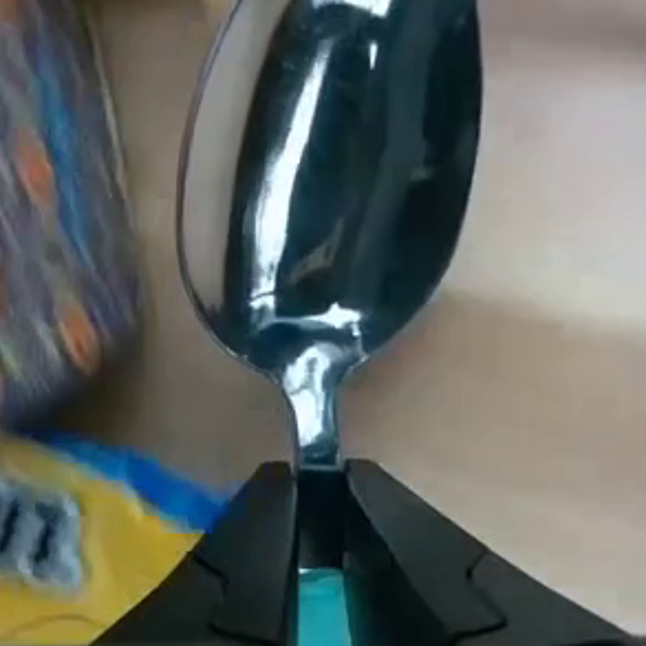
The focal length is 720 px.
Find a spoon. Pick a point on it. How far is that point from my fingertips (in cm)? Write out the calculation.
Where the fingertips would meet: pixel (331, 503), depth: about 10.9 cm
Spoon: pixel (336, 111), depth: about 9.5 cm
Forward = object depth - fingertip depth = 9.5 - 10.9 = -1.4 cm
Right of the fingertips: about -0.1 cm
Down from the fingertips: about -5.4 cm
Straight-line distance = sqrt(forward^2 + right^2 + down^2) = sqrt((-1.4)^2 + (-0.1)^2 + (-5.4)^2) = 5.6 cm
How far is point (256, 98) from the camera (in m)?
0.095
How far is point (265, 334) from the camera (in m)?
0.102
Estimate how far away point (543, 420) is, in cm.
11.1
